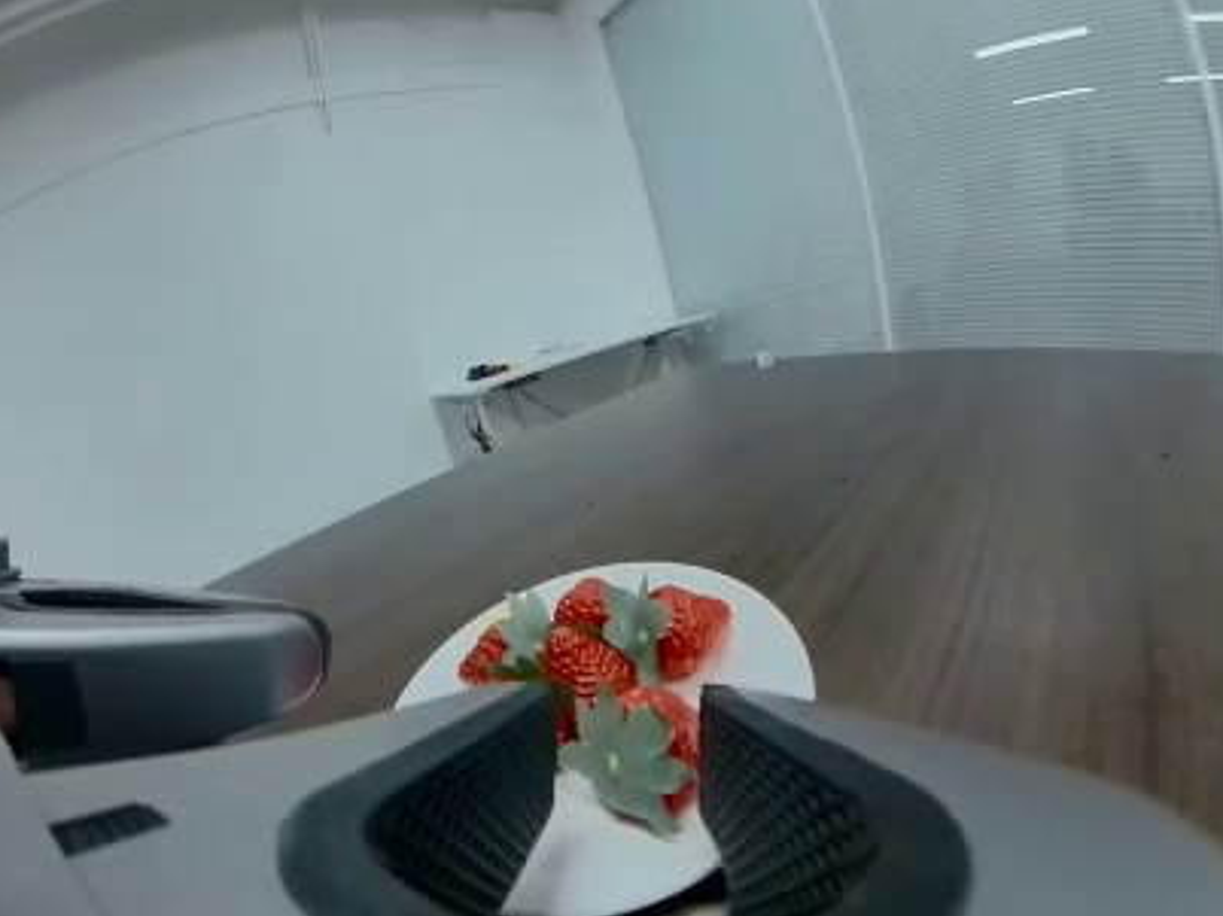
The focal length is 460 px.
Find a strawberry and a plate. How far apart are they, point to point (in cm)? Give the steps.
Strawberry: pixel (701, 622), depth ≈ 15.7 cm
Plate: pixel (594, 865), depth ≈ 10.2 cm
Difference across the image ≈ 6.5 cm
Depth difference = 15.7 − 10.2 = 5.5 cm
Total distance = √(difference across the image² + depth difference²) = √(6.5² + 5.5²) = 8.5 cm
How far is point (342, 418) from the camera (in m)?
1.64
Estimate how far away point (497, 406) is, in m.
1.74
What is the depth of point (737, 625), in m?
0.17
